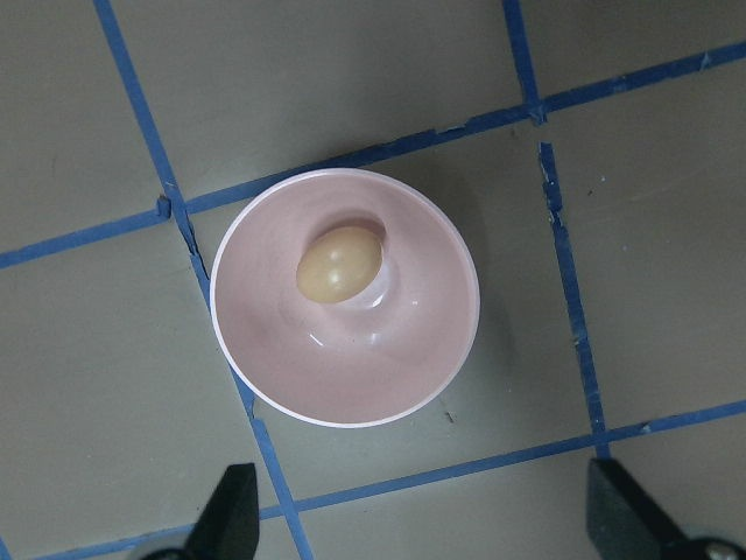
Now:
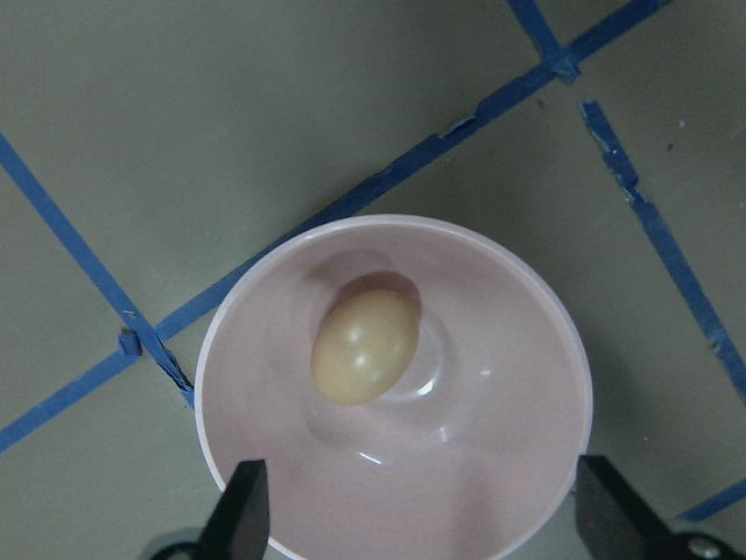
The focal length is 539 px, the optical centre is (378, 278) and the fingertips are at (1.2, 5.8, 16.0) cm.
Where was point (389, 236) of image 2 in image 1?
[379, 190]
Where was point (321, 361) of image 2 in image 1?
[306, 265]
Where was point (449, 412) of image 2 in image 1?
[381, 328]
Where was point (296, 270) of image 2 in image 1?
[307, 194]
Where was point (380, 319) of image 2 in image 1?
[357, 249]
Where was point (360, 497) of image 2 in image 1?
[301, 363]
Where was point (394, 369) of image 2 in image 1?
[354, 287]
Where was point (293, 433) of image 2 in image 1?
[266, 308]
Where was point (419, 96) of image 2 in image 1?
[430, 98]
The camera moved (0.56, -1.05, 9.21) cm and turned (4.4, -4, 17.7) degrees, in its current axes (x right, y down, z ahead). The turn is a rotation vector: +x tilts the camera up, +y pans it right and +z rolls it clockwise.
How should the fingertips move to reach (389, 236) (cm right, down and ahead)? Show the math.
Same point in image 1: (379, 190)
Lens distortion: small
Corrected for the turn = (379, 190) rotated by (-4.4, 4, -17.7) degrees = (396, 229)
Parallax in x = 396 - 389 = 7 px, too small to triangulate
Estimated depth ≈ 21.4 cm
Right of the camera = (x - centre x) · depth / focal length = (389 - 378) · 21.4 / 539 = 0.4 cm
Down from the camera = (y - centre y) · depth / focal length = (236 - 278) · 21.4 / 539 = -1.7 cm
From the fingertips = (right, down, depth) - fingertips = (0.4, -1.7, 21.4) - (1.2, 5.8, 16.0) = (-0.8, -7.5, 5.4) cm
If I closed now, would that point be between the fingertips? no
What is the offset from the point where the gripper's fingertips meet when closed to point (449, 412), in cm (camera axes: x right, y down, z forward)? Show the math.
Same point in image 1: (381, 328)
Lens distortion: small
Corrected for the turn = (381, 328) rotated by (-4.4, 4, -17.7) degrees = (440, 361)
Parallax in y = 361 - 412 = -51 px
Pixels from centre = 361 - 278 = 83 px
Depth = (focal length · move down - pixels from centre · move ahead) / parallax = (539 · (-1.05) - 83 · 9.21) / (-51) = (-565.95 - 764.43) / (-51) = -1330.38 / (-51) = 26.1 cm
Right of the camera = (x - centre x) · depth / focal length = (449 - 378) · 26.1 / 539 = 3.4 cm
Down from the camera = (y - centre y) · depth / focal length = (412 - 278) · 26.1 / 539 = 6.5 cm
From the fingertips = (right, down, depth) - fingertips = (3.4, 6.5, 26.1) - (1.2, 5.8, 16.0) = (2.2, 0.7, 10.1) cm
If I closed now, would that point be between the fingertips? no
